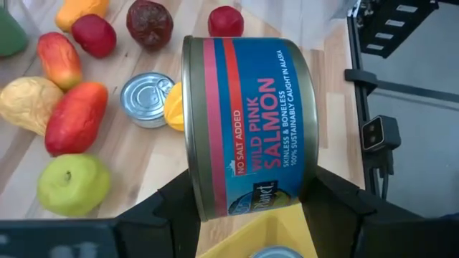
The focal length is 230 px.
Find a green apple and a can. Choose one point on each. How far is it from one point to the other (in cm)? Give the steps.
Green apple: at (74, 180), depth ≈ 25.5 cm
Can: at (251, 111), depth ≈ 7.5 cm
Gap across the image ≈ 19.0 cm
Depth gap = 25.5 − 7.5 = 18.0 cm
Straight-line distance = √(gap across the image² + depth gap²) = √(19.0² + 18.0²) = 26.2 cm
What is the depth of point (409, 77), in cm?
156.5
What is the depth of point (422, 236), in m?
0.045
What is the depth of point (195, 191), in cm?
8.1
